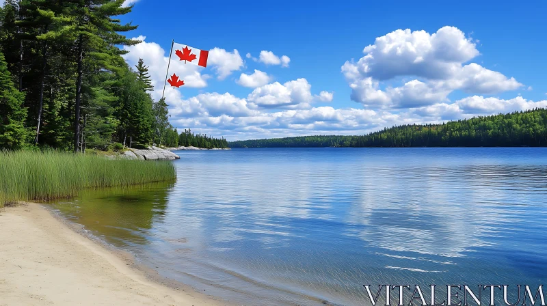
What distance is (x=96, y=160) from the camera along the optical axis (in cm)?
2181

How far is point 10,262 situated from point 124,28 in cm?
3447

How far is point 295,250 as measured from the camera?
9453mm

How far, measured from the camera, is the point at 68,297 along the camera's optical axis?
5.27m

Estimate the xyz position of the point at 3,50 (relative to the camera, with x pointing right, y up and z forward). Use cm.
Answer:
(-2448, 928, 3522)

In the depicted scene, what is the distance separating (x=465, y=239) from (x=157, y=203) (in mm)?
12250

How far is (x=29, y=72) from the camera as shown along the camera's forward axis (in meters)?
36.4

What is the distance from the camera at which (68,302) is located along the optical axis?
16.6 ft

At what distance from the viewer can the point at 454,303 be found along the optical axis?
6.36 metres

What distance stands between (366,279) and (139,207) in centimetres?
1126

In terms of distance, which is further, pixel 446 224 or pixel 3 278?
pixel 446 224

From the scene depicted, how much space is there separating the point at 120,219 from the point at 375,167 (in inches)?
1714

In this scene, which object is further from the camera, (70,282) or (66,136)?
(66,136)

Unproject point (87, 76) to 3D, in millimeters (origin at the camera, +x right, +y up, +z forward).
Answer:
(-16295, 6692, 34062)

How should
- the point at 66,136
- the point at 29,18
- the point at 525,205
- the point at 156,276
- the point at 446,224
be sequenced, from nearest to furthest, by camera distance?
the point at 156,276, the point at 446,224, the point at 525,205, the point at 29,18, the point at 66,136

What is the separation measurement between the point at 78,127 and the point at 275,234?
26.3 metres

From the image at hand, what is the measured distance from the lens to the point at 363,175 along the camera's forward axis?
35969mm

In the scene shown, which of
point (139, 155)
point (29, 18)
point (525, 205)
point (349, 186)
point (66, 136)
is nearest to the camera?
point (525, 205)

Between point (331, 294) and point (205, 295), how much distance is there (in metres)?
2.12

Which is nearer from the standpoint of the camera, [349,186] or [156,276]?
[156,276]

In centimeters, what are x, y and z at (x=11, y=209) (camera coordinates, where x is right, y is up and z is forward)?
(-869, -187, 1289)

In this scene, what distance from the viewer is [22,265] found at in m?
6.66

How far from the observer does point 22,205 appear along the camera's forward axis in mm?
13977
